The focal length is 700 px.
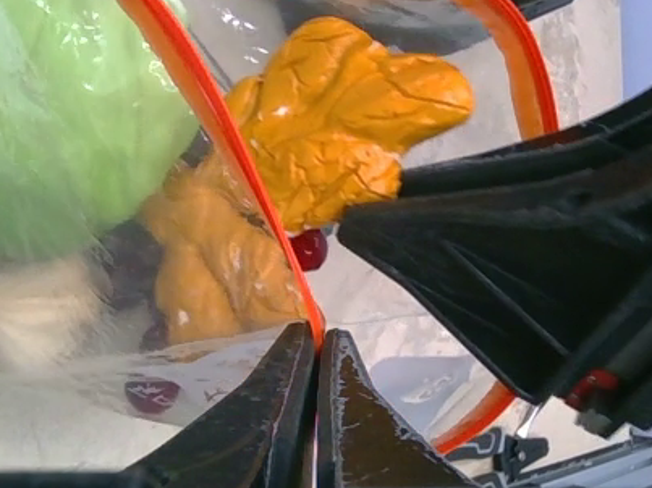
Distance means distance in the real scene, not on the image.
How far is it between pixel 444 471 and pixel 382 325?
16.25 inches

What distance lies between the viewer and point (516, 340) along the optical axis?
19.6 centimetres

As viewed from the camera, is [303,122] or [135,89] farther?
[303,122]

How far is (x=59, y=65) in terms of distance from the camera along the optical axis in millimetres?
184

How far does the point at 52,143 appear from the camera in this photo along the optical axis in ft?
0.63

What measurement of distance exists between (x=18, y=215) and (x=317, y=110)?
0.303 ft

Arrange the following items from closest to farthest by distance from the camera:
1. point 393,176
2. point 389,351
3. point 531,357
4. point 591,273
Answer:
point 591,273 → point 531,357 → point 393,176 → point 389,351

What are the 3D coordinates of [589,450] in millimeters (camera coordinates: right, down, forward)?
(264, 206, 690)

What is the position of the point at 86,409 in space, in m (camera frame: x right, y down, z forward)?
(-0.115, 0.080, 0.342)

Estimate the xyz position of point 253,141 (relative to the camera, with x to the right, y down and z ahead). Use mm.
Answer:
(-23, -32, 220)

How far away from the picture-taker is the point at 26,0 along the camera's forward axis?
0.594 ft

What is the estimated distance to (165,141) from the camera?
0.651ft

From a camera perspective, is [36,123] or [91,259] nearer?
[36,123]

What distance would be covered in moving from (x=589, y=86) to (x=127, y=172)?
0.64 meters

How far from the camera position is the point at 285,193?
21.6 centimetres

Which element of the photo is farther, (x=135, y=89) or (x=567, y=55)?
(x=567, y=55)

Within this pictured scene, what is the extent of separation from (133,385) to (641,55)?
80.9 centimetres

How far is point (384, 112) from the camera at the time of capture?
208 mm

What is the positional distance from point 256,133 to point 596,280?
11.1cm

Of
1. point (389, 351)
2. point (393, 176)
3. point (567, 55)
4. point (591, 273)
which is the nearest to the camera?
point (591, 273)

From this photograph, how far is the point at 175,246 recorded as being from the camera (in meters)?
0.21

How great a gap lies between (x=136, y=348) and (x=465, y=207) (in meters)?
0.11

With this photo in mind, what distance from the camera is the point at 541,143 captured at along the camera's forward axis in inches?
7.89
